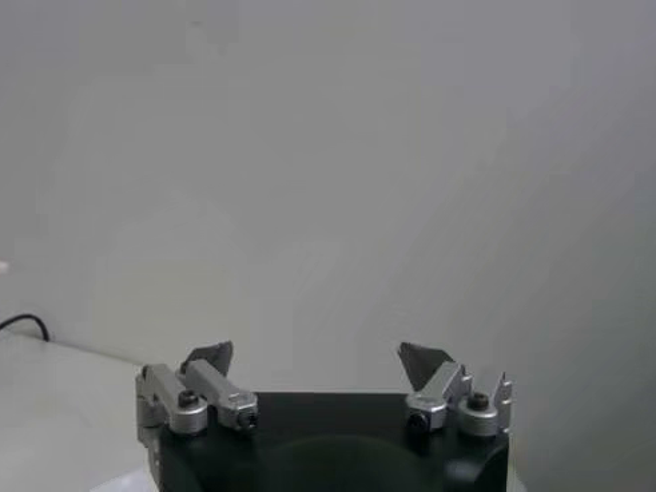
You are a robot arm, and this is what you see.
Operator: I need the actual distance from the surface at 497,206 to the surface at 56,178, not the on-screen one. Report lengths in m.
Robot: 0.576 m
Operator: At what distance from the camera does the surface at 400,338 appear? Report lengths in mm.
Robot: 554 mm
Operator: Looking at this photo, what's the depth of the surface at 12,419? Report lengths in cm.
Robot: 42.2 cm
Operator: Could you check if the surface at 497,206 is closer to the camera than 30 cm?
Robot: no
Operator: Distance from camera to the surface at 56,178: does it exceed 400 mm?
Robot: yes
